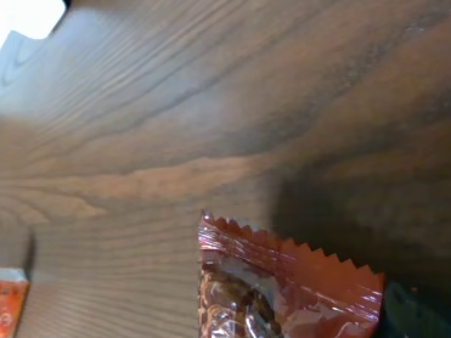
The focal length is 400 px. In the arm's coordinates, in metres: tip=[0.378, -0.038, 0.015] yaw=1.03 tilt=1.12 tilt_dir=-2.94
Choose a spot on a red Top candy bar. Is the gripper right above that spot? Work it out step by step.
Red Top candy bar: pixel (288, 316)
Spot straight below the gripper: (215, 312)
Error right in the picture ≈ 0.017 m
Error up in the picture ≈ -0.001 m
Picture right, in the arm's axes = (cos(yaw), sin(yaw)) = (cos(1.03), sin(1.03)) = (0.515, 0.857)
Picture up, in the arm's axes = (-sin(yaw), cos(yaw)) = (-0.857, 0.515)
Move = error right × picture right + error up × picture up = 0.017 × (0.515, 0.857) + (-0.001) × (-0.857, 0.515) = (0.010, 0.014) m
Goal = tip + move = (0.378, -0.038) + (0.010, 0.014) = (0.388, -0.024) m
Distance to move = √(0.010² + 0.014²) = 0.017 m
Lined up (within 0.02 m)? 0.017 < 0.02, so yes
